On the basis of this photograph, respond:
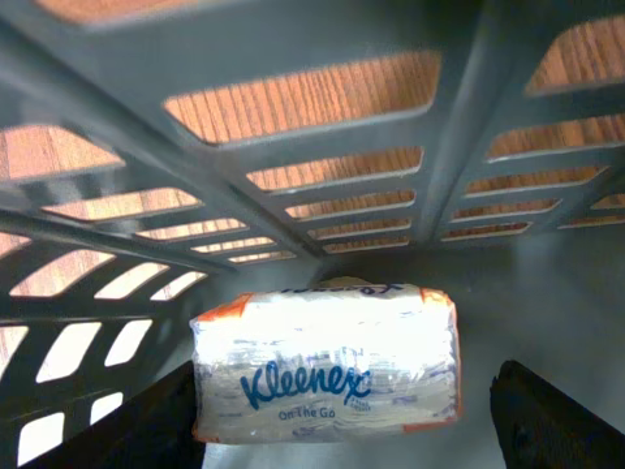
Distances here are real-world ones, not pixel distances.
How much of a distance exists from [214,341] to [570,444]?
64 mm

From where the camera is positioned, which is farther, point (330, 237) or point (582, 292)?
point (582, 292)

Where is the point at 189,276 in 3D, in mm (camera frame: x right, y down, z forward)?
(-41, 14, 146)

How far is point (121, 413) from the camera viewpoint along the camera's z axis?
71mm

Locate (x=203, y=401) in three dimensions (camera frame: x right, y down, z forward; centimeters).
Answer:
(-2.1, 3.3, 8.4)

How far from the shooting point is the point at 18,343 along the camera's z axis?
10.5 centimetres

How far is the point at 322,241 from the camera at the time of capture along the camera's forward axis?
121 mm

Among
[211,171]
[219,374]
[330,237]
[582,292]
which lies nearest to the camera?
[211,171]

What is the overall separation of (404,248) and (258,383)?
0.244ft

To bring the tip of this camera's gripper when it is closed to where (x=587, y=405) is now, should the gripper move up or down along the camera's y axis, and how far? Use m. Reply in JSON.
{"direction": "down", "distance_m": 0.024}

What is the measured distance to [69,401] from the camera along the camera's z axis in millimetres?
125

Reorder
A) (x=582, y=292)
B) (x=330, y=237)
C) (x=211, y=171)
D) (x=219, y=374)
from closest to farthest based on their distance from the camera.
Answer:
(x=211, y=171)
(x=219, y=374)
(x=330, y=237)
(x=582, y=292)

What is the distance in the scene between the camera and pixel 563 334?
138mm

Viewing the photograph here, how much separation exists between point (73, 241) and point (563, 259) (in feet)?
0.47

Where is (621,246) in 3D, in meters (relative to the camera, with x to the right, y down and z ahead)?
(0.106, 0.004, 0.136)

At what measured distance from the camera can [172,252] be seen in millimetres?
111

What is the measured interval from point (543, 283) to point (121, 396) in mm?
148

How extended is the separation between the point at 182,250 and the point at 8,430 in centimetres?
6.0

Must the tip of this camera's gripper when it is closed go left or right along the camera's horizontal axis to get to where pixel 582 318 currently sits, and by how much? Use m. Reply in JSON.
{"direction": "right", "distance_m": 0.086}

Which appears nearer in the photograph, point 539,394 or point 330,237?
point 539,394

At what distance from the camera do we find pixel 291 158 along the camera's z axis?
0.06m

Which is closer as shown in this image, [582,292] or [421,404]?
[421,404]

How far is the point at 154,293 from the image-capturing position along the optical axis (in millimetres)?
139

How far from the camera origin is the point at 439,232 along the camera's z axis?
0.12 metres

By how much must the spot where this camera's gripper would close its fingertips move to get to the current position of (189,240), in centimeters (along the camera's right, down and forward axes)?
(-3.7, -3.2, 1.2)

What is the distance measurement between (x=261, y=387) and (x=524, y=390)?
0.162ft

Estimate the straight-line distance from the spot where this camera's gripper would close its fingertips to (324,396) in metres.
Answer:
0.02
